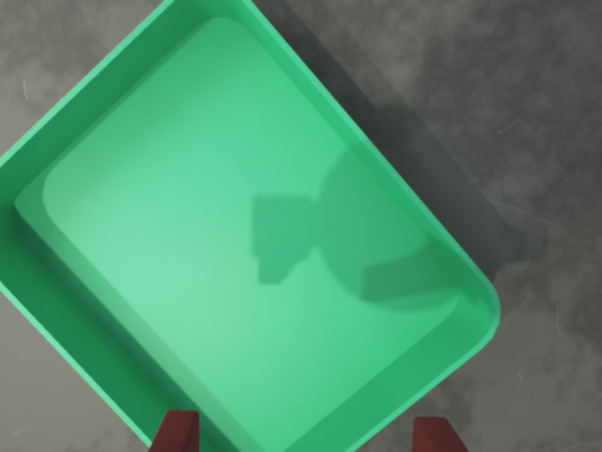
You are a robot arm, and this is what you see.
Operator: How far is the tray at <226, 244> to point <447, 362>?
a) 8.0 cm
b) 12.7 cm
Robot: b
Operator: Is point <29, 242> in excess of 50 cm from the lens?
a) Yes
b) No
Robot: b
Operator: What's the straight distance from point <398, 164> over to point <527, 329>?
a) 5.6 cm
b) 11.9 cm
Robot: b
Operator: How far into the scene is the tray at <226, 244>, counting from the camera?
a) 5.6 cm
b) 24.5 cm
c) 14.9 cm
d) 9.1 cm
Robot: b
Operator: Nearer to camera: point <527, 329>, or point <447, 362>?
a) point <447, 362>
b) point <527, 329>
Robot: a
Operator: Say the depth of point <458, 56>.
a) 24.4 cm
b) 6.7 cm
c) 10.3 cm
d) 15.8 cm
Robot: a
